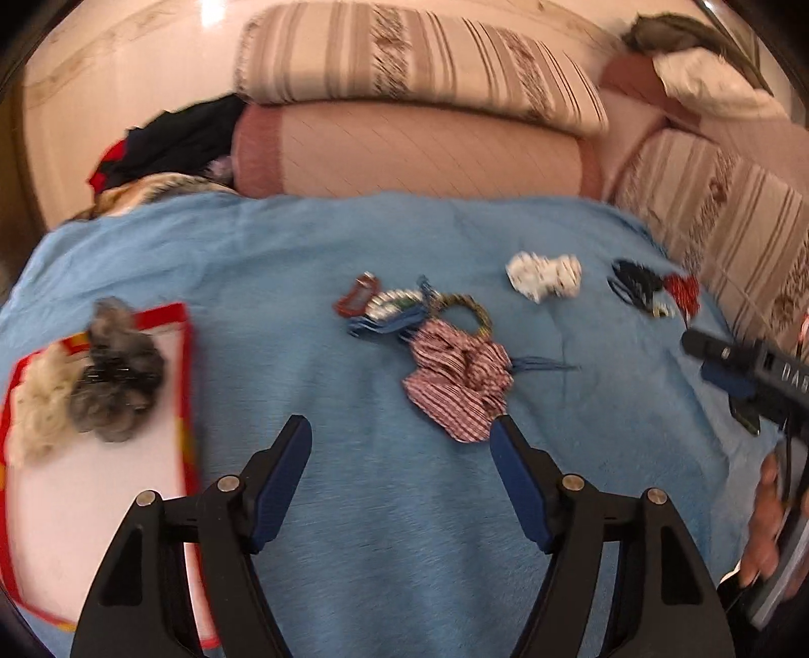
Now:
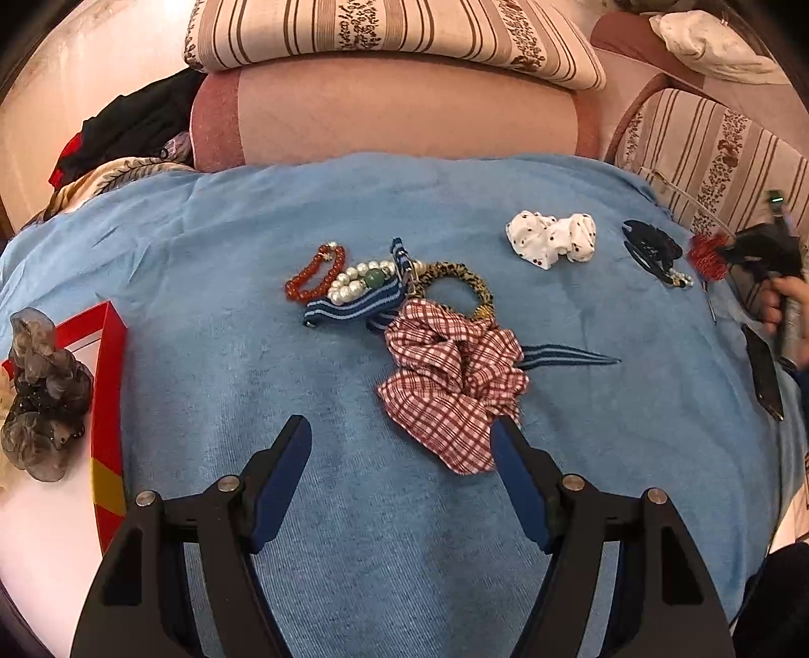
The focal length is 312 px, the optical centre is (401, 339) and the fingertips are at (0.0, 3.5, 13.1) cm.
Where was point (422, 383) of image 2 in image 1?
[436, 377]
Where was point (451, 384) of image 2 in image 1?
[457, 379]
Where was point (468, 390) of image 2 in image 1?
[469, 384]
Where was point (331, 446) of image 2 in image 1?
[369, 419]
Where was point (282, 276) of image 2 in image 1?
[330, 296]
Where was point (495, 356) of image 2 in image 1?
[489, 361]
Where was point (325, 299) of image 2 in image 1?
[365, 316]
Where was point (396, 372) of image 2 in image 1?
[418, 369]
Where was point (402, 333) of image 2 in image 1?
[423, 342]
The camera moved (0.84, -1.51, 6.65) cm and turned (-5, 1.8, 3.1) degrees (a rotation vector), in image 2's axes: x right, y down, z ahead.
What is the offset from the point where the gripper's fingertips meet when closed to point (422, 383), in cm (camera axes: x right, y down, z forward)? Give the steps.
Same point in image 1: (436, 377)
Lens distortion: small
Without the rotation = (436, 377) rotated by (5, -1.8, -3.1) degrees = (427, 348)
Shift in y = 348 - 383 = -35 px
Pixels from centre = 348 - 339 = 9 px
Depth = (focal length * move down - pixels from centre * move ahead) / shift = (312 * (-1.51) - 9 * 6.65) / (-35) = (-471.12 - 59.85) / (-35) = -530.97 / (-35) = 15.2 cm
Right of the camera = (x - centre x) * depth / focal length = (422 - 401) * 15.2 / 312 = 1.0 cm
Down from the camera = (y - centre y) * depth / focal length = (383 - 339) * 15.2 / 312 = 2.1 cm
From the fingertips = (right, down, depth) - fingertips = (1.0, 2.1, 15.2) - (0.0, 3.5, 13.1) = (1.0, -1.4, 2.1) cm
Would closing now pinch that exact spot? no
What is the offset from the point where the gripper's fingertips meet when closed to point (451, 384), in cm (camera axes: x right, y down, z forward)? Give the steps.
Same point in image 1: (457, 379)
Lens distortion: small
Without the rotation = (457, 379) rotated by (5, -1.8, -3.1) degrees = (448, 349)
Shift in y = 349 - 384 = -35 px
Pixels from centre = 349 - 339 = 10 px
Depth = (focal length * move down - pixels from centre * move ahead) / shift = (312 * (-1.51) - 10 * 6.65) / (-35) = (-471.12 - 66.5) / (-35) = -537.62 / (-35) = 15.4 cm
Right of the camera = (x - centre x) * depth / focal length = (451 - 401) * 15.4 / 312 = 2.5 cm
Down from the camera = (y - centre y) * depth / focal length = (384 - 339) * 15.4 / 312 = 2.2 cm
From the fingertips = (right, down, depth) - fingertips = (2.5, 2.2, 15.4) - (0.0, 3.5, 13.1) = (2.5, -1.3, 2.3) cm
Would closing now pinch that exact spot? no
